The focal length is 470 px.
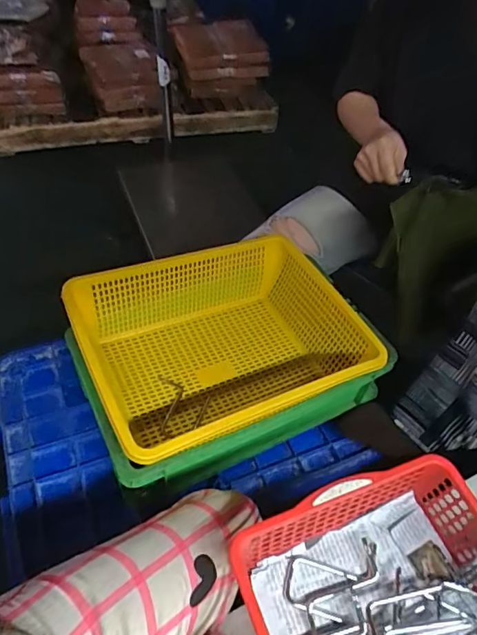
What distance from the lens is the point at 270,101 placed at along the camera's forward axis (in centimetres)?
185.6

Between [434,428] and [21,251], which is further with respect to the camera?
[21,251]

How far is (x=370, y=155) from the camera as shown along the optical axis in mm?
690

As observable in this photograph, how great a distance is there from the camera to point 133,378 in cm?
71.7

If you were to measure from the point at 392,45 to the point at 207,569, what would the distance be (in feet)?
2.777

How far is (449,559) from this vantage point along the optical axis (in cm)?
51.8

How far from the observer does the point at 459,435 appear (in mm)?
672

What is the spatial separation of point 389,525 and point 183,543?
0.238m

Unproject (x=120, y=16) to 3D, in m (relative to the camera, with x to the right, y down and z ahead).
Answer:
(-0.458, -1.169, 1.836)

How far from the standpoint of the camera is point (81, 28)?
189.5cm

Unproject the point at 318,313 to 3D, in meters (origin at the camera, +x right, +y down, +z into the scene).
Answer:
(0.132, -0.006, 0.778)

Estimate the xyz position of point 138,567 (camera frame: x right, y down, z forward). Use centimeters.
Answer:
(-9.3, 23.1, 43.8)

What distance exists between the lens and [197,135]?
6.345 feet

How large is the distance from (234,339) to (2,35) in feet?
5.321

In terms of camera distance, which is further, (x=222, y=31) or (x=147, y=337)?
(x=222, y=31)

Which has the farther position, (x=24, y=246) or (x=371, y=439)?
(x=24, y=246)

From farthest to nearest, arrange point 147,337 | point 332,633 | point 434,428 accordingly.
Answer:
point 147,337 > point 434,428 > point 332,633

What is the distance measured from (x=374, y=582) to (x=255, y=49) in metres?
1.775

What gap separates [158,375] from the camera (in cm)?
73.2

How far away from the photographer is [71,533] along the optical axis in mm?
632

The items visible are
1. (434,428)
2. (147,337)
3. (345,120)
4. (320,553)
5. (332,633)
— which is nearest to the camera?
(332,633)

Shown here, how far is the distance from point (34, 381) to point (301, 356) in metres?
0.446

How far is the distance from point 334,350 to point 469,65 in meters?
0.601
